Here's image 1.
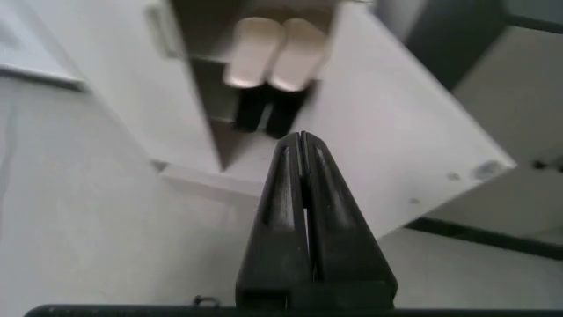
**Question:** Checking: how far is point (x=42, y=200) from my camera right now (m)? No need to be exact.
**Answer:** It's 1.2 metres away.

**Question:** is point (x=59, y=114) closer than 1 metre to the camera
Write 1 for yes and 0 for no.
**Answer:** 0

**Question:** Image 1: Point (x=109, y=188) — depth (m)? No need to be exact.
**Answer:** Approximately 1.2 metres.

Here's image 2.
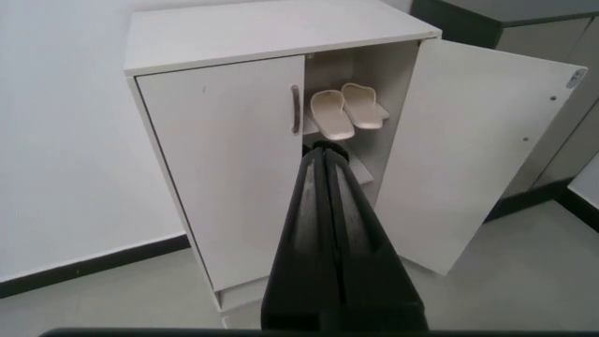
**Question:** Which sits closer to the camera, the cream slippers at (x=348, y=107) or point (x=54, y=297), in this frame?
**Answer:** The cream slippers at (x=348, y=107) sits closer.

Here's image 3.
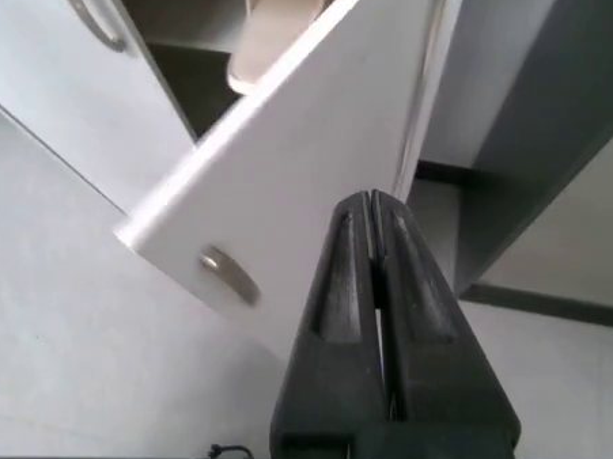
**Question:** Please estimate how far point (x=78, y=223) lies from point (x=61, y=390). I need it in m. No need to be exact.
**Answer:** 0.5 metres

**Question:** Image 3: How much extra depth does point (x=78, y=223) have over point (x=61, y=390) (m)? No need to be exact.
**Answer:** Close to 0.2 metres.

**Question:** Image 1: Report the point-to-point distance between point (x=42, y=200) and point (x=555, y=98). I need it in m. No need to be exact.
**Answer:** ~1.7 metres

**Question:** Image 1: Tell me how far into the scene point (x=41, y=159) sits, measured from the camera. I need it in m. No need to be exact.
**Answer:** Close to 1.3 metres.

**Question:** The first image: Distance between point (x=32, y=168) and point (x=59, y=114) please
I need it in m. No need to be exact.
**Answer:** Straight line: 0.3 metres.

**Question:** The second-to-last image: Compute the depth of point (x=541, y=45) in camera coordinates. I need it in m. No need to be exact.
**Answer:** About 0.7 metres.

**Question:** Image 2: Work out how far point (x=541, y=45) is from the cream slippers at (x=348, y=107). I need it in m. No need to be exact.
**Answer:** I get 0.5 metres.

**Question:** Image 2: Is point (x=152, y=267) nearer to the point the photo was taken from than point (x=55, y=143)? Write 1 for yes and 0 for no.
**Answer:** 0

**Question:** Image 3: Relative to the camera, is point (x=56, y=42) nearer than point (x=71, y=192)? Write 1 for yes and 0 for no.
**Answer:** 1

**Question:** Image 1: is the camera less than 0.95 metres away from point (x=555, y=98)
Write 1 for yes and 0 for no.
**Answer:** 1

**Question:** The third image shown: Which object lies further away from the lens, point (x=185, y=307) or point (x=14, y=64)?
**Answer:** My answer is point (x=185, y=307).

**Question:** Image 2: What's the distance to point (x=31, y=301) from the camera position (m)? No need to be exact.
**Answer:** I'd say 1.1 metres.

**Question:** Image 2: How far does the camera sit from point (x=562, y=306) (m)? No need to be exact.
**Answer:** 1.1 metres, roughly.

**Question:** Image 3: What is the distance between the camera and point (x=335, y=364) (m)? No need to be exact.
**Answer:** Close to 0.1 metres.

